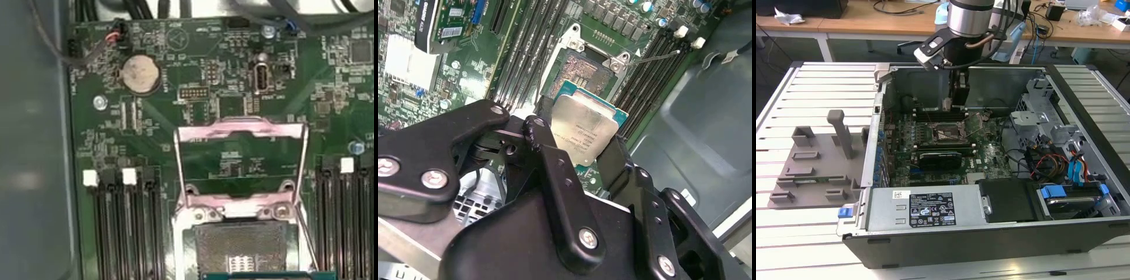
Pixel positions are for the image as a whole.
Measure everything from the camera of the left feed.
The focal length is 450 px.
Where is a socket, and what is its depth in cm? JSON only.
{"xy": [242, 251], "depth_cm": 25.4}
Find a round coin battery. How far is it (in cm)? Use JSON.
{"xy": [138, 73], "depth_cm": 24.3}
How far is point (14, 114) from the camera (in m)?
0.184
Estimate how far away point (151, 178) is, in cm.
23.8
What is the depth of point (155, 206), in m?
0.251
